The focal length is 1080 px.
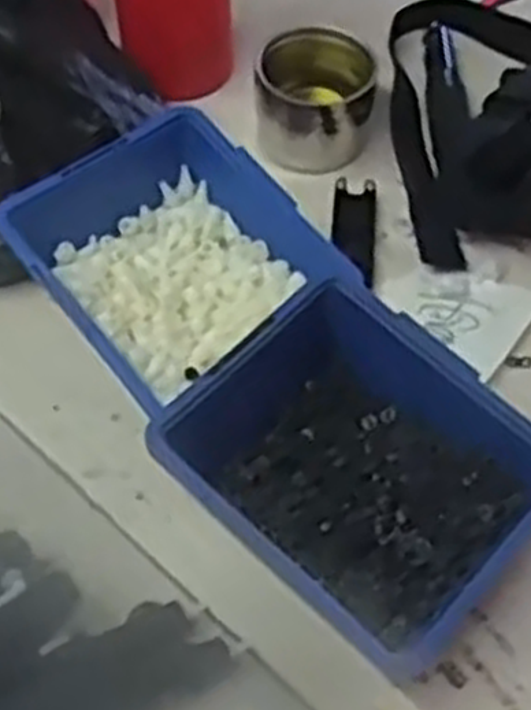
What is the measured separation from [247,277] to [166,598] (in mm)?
160

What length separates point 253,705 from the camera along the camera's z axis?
44.0cm

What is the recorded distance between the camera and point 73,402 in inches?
20.54

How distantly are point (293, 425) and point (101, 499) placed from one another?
0.301 ft

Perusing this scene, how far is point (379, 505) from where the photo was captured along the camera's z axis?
18.29 inches

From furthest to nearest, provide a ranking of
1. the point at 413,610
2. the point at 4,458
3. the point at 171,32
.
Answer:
the point at 171,32 → the point at 4,458 → the point at 413,610

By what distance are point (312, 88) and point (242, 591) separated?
281mm

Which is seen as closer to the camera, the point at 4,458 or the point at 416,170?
the point at 4,458

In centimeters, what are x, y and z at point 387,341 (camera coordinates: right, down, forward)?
(5.4, -0.6, 47.7)

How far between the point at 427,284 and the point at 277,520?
0.521 feet

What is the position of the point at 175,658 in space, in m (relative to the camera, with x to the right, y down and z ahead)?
(-0.036, 0.123, 0.446)

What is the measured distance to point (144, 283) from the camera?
0.530 metres

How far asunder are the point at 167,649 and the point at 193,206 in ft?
0.725

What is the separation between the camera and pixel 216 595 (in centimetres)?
46.2

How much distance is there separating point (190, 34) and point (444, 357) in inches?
9.30

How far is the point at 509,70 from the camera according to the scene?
2.066ft

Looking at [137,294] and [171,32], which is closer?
[137,294]

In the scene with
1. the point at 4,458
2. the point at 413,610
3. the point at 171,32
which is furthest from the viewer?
the point at 171,32

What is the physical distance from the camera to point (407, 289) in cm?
55.2

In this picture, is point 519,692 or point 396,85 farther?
point 396,85

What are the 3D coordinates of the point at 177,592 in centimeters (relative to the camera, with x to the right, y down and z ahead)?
(-3.7, 10.0, 46.2)

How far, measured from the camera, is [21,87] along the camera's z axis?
0.513 meters

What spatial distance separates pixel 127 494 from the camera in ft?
1.604
